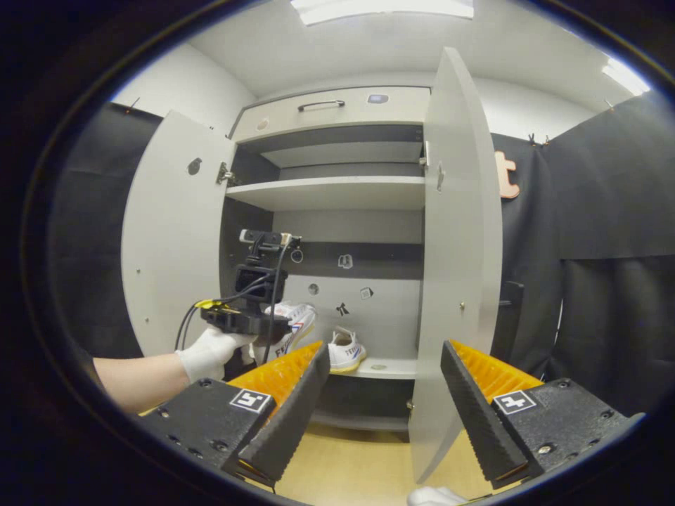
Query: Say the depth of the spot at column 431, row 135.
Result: That's 308 mm.
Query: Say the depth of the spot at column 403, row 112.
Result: That's 389 mm.
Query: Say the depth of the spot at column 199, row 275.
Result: That's 431 mm.
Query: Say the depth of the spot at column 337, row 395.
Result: That's 549 mm.
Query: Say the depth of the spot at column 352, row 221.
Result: That's 714 mm.
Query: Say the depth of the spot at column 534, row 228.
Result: That's 743 mm.
